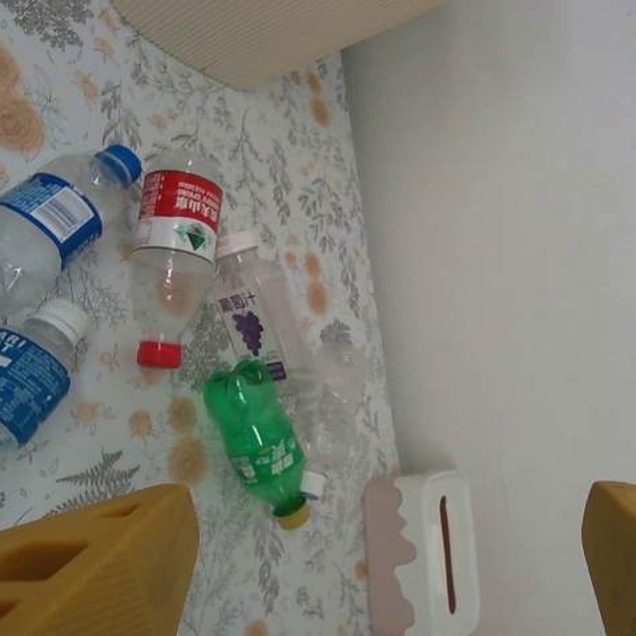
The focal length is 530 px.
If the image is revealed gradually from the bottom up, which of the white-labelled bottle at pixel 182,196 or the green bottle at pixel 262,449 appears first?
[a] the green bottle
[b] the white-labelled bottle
[a]
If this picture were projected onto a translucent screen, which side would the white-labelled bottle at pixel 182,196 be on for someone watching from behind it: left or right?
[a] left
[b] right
[b]
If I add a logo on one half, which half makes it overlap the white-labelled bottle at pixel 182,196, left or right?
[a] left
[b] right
[a]
